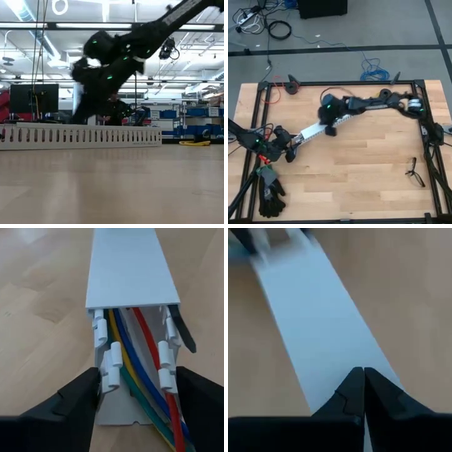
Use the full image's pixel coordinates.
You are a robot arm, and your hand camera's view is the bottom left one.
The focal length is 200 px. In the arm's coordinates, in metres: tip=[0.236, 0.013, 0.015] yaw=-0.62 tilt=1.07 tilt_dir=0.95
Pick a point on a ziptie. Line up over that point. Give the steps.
Ziptie: pixel (184, 332)
Spot straight below the gripper: (140, 376)
Offset right in the picture ≈ 0.020 m
Offset up in the picture ≈ 0.008 m
Picture right, in the arm's axes = (cos(yaw), sin(yaw)) = (cos(-0.62), sin(-0.62)) = (0.814, -0.581)
Picture up, in the arm's axes = (-sin(yaw), cos(yaw)) = (0.581, 0.814)
Move = offset right · picture right + offset up · picture up = 0.020 · (0.814, -0.581) + 0.008 · (0.581, 0.814) = (0.021, -0.005) m
Target = tip + move = (0.236, 0.013) + (0.021, -0.005) = (0.257, 0.008) m
Distance to move = √(0.021² + (-0.005)²) = 0.022 m
Already lined up (within 0.02 m)? 0.022 ≥ 0.02, so no
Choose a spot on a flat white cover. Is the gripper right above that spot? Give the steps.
Flat white cover: pixel (129, 268)
Spot straight below the gripper: (140, 376)
Offset right in the picture ≈ -0.004 m
Offset up in the picture ≈ 0.051 m
Picture right, in the arm's axes = (cos(yaw), sin(yaw)) = (cos(-0.62), sin(-0.62)) = (0.814, -0.581)
Picture up, in the arm's axes = (-sin(yaw), cos(yaw)) = (0.581, 0.814)
Move = offset right · picture right + offset up · picture up = -0.004 · (0.814, -0.581) + 0.051 · (0.581, 0.814) = (0.026, 0.044) m
Target = tip + move = (0.236, 0.013) + (0.026, 0.044) = (0.262, 0.057) m
Distance to move = √(0.026² + 0.044²) = 0.051 m
Lined up (within 0.02 m)? 0.051 ≥ 0.02, so no
